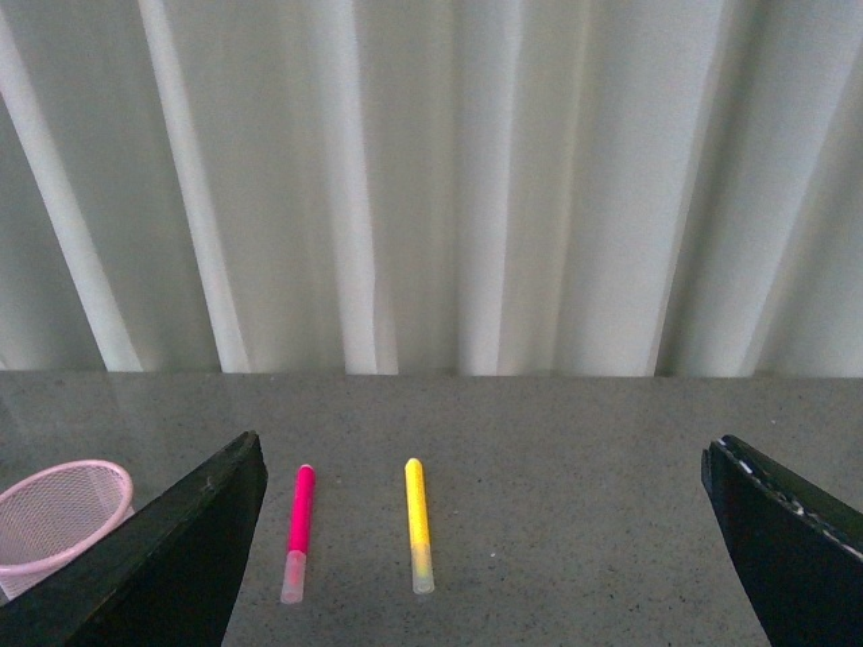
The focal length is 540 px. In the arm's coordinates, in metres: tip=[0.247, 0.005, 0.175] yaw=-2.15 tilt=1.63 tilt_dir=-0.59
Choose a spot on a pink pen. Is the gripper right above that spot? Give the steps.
Pink pen: at (300, 530)
Spot straight below the gripper: below the image
Error right in the image ≈ -0.122 m
Error up in the image ≈ 0.232 m
Image right, in the arm's axes = (cos(yaw), sin(yaw)) = (cos(-2.15), sin(-2.15)) = (-0.547, -0.837)
Image up, in the arm's axes = (-sin(yaw), cos(yaw)) = (0.837, -0.547)
Move = error right · image right + error up · image up = -0.122 · (-0.547, -0.837) + 0.232 · (0.837, -0.547) = (0.261, -0.025) m
Goal = tip + move = (0.247, 0.005) + (0.261, -0.025) = (0.508, -0.020) m
Length of the move = √(0.261² + (-0.025)²) = 0.262 m
Lined up (within 0.02 m)? 0.262 ≥ 0.02, so no
